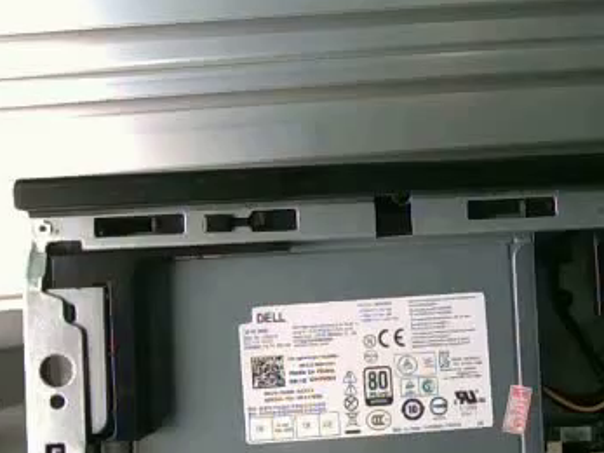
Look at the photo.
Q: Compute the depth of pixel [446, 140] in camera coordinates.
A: About 371 millimeters from the camera.
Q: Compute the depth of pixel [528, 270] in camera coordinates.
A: About 209 millimeters from the camera.
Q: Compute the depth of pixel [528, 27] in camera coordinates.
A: About 373 millimeters from the camera.
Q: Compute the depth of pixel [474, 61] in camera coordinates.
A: About 373 millimeters from the camera.
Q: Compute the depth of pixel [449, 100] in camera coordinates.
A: About 373 millimeters from the camera.
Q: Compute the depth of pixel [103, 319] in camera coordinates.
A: About 207 millimeters from the camera.
